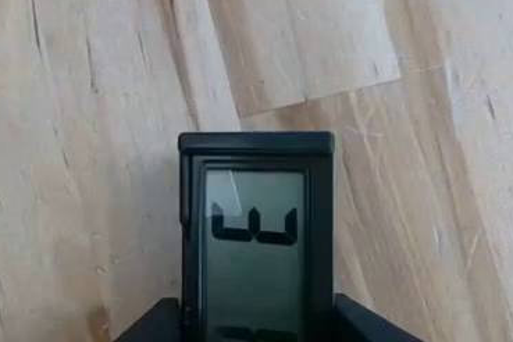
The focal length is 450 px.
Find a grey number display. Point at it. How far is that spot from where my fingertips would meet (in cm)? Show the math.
Where the fingertips would meet: at (262, 312), depth: about 10.9 cm
Grey number display: at (253, 284), depth: about 9.5 cm
Forward = object depth - fingertip depth = 9.5 - 10.9 = -1.4 cm
Right of the fingertips: about -0.3 cm
Down from the fingertips: about -0.8 cm
Straight-line distance = sqrt(forward^2 + right^2 + down^2) = sqrt((-1.4)^2 + (-0.3)^2 + (-0.8)^2) = 1.6 cm
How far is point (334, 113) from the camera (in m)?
0.11
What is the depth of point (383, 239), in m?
0.10
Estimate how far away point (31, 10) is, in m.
0.11
